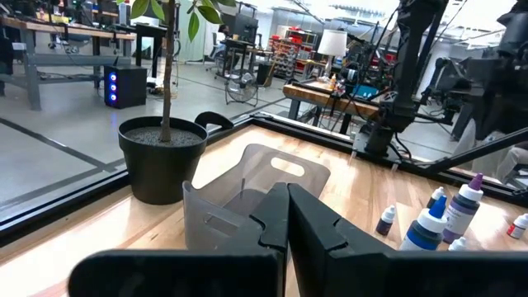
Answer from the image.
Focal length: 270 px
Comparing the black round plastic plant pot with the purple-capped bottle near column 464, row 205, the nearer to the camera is the black round plastic plant pot.
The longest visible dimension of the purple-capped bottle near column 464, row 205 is 12.3 cm.
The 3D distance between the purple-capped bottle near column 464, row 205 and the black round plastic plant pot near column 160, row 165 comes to 45.1 cm.
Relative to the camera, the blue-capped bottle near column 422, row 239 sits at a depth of 30.6 cm.
